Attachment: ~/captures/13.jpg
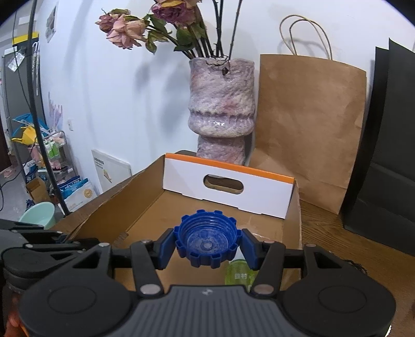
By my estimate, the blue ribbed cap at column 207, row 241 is 13 cm from the camera.
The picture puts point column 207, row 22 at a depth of 34 cm.
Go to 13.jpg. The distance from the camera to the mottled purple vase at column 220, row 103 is 31 cm.
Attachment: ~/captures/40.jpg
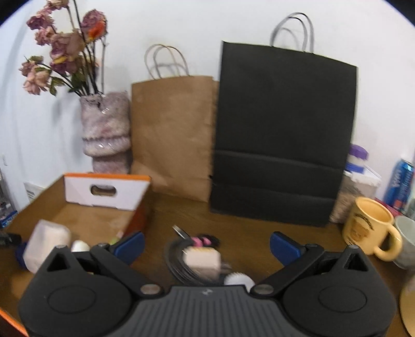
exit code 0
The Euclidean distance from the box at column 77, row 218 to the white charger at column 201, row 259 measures 29 cm.
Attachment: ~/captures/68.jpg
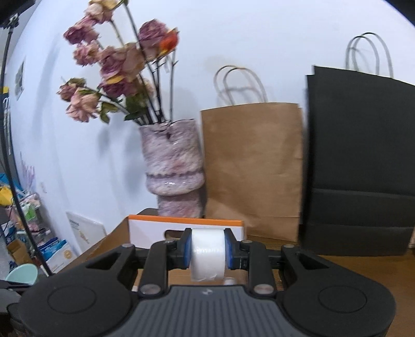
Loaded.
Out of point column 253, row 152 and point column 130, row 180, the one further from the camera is point column 130, row 180.
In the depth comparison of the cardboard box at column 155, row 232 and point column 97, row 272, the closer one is point column 97, row 272.
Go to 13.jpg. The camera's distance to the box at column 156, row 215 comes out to 31 cm.
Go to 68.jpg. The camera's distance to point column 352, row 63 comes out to 26 cm.
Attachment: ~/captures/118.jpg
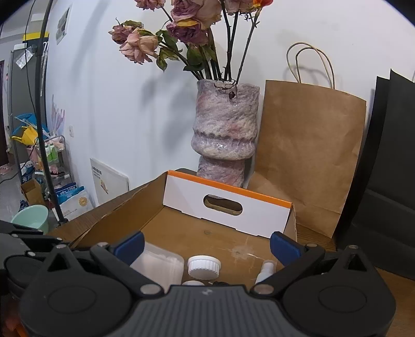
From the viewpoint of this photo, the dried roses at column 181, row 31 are 22 cm away.
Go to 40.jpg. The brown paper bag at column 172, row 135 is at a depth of 40 cm.
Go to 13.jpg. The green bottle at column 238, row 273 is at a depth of 18 cm.
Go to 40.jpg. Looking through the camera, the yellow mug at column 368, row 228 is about 25 cm away.
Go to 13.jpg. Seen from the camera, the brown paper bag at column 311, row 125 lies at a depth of 29 cm.
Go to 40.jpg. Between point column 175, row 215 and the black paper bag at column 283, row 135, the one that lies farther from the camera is point column 175, row 215.
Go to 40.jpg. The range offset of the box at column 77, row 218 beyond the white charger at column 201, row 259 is 11 cm.
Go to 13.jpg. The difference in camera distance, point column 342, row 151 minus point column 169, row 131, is -32 cm.
